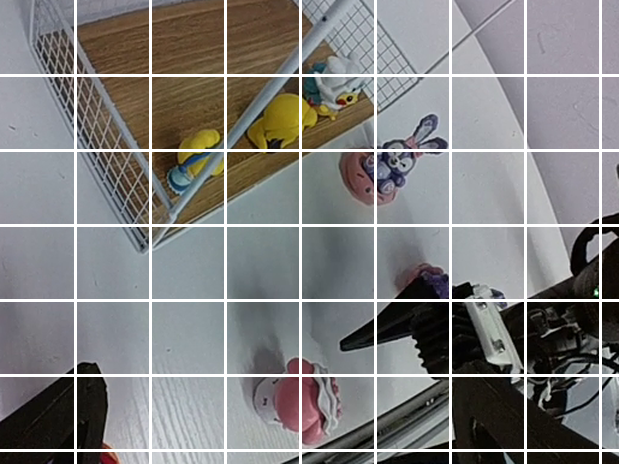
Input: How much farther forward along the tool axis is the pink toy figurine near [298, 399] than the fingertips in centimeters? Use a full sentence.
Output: The axial distance from the jaws to the pink toy figurine near [298, 399] is 8.9 cm.
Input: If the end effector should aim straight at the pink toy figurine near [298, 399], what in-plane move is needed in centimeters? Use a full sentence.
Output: Depth aside, aligning with the pink toy figurine near [298, 399] needs a move of 1.1 cm to the right and 13.3 cm down.
